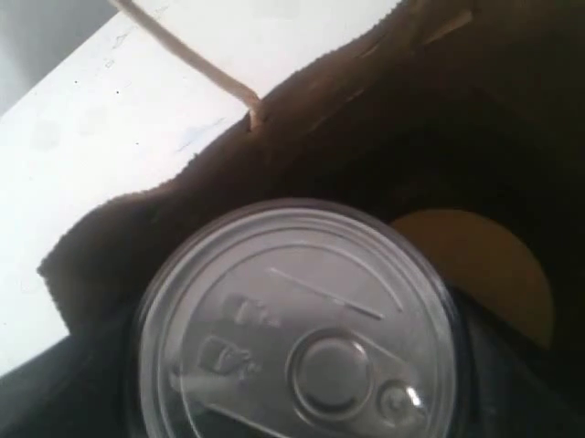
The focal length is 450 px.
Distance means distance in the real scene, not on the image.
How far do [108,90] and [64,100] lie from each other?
0.150ft

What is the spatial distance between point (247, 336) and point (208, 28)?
44.2 centimetres

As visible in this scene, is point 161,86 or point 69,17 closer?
point 161,86

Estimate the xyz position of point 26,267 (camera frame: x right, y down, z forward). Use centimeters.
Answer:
(-24.1, 6.3, 41.2)

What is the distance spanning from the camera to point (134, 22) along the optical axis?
0.48 meters

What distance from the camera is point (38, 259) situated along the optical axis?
0.41m

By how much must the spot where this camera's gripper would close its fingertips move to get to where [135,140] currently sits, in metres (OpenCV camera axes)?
(-0.153, -0.089, 0.320)

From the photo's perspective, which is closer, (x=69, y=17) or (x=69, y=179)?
(x=69, y=179)

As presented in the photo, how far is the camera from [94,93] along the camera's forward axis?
1.509ft

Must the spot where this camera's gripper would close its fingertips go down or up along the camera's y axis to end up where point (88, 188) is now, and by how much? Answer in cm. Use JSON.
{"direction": "up", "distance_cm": 4.2}

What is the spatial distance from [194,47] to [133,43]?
0.07 meters

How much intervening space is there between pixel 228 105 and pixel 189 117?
4.0cm

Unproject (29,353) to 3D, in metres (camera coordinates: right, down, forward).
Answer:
(-0.224, 0.133, 0.389)

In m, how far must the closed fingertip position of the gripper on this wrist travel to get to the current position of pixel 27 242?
0.39

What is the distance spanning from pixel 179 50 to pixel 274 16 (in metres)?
0.10

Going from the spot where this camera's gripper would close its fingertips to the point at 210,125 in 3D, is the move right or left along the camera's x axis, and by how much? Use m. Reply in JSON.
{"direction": "left", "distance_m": 0.080}

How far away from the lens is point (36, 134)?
17.81 inches

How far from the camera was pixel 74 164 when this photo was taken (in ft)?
1.44

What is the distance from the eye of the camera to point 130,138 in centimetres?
44.1

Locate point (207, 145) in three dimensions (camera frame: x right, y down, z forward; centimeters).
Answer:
(-8.1, -5.1, 43.0)

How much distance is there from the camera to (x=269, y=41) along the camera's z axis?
0.46m

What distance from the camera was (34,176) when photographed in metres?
0.44

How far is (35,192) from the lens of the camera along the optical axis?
0.43 meters

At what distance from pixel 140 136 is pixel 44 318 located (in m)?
0.18

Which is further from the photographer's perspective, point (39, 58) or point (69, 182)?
point (39, 58)
